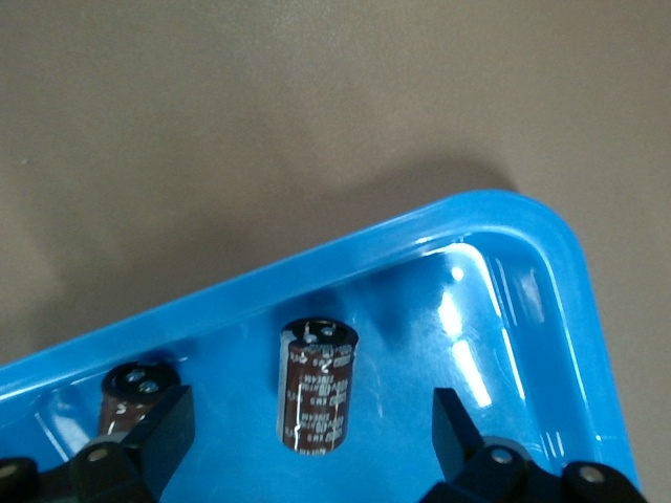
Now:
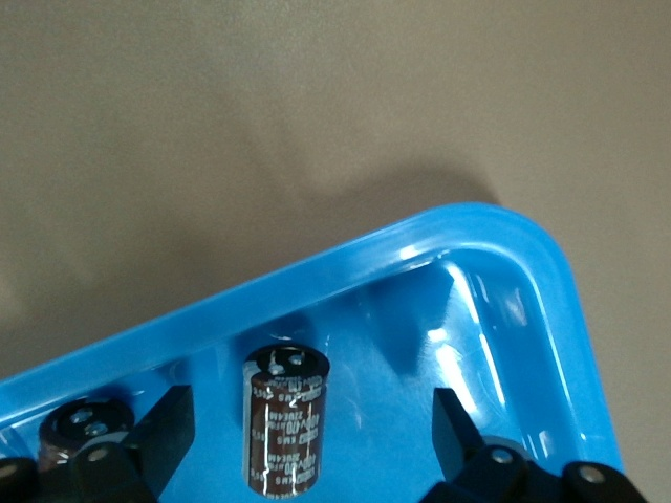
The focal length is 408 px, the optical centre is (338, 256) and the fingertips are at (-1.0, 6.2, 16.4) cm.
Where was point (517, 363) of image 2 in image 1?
[532, 343]
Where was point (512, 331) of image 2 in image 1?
[527, 313]
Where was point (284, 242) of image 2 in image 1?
[318, 225]
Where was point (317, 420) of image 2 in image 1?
[346, 385]
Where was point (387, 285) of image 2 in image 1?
[413, 265]
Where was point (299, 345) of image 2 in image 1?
[330, 319]
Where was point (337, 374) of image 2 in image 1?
[363, 347]
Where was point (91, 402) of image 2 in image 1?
[142, 365]
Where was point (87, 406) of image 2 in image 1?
[139, 367]
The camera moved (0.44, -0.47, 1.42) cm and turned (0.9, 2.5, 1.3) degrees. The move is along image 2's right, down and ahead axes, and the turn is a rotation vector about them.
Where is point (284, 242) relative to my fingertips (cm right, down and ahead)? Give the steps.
Same point in image 1: (318, 225)
Lens distortion: small
Corrected for the turn = (318, 225) rotated by (-0.9, -2.5, -1.3) degrees = (300, 232)
Parallax in x = 300 - 284 = 16 px
Pixels from centre = 300 - 338 = -38 px
Depth = (focal length × move right - pixels from centre × move ahead) / parallax = (408 × 0.44 - (-38) × 1.42) / 16 = (179.52 - (-53.96)) / 16 = 233.48 / 16 = 14.6 cm
Right of the camera = (x - centre x) × depth / focal length = (284 - 338) × 14.6 / 408 = -1.9 cm
Down from the camera = (y - centre y) × depth / focal length = (242 - 256) × 14.6 / 408 = -0.5 cm
Offset = (right, down, depth) - fingertips = (-1.9, -0.5, 14.6) - (-1.0, 6.2, 16.4) = (-0.9, -6.7, -1.8) cm
Between the fingers? no
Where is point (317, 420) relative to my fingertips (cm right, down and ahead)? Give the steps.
Same point in image 1: (346, 385)
Lens distortion: small
Corrected for the turn = (346, 385) rotated by (-0.9, -2.5, -1.3) degrees = (331, 392)
Parallax in y = 392 - 420 = -28 px
Pixels from centre = 392 - 256 = 136 px
Depth = (focal length × move down - pixels from centre × move ahead) / parallax = (408 × (-0.47) - 136 × 1.42) / (-28) = (-191.76 - 193.12) / (-28) = -384.88 / (-28) = 13.7 cm
Right of the camera = (x - centre x) × depth / focal length = (317 - 338) × 13.7 / 408 = -0.7 cm
Down from the camera = (y - centre y) × depth / focal length = (420 - 256) × 13.7 / 408 = 5.5 cm
Offset = (right, down, depth) - fingertips = (-0.7, 5.5, 13.7) - (-1.0, 6.2, 16.4) = (0.3, -0.7, -2.7) cm
Between the fingers? maybe
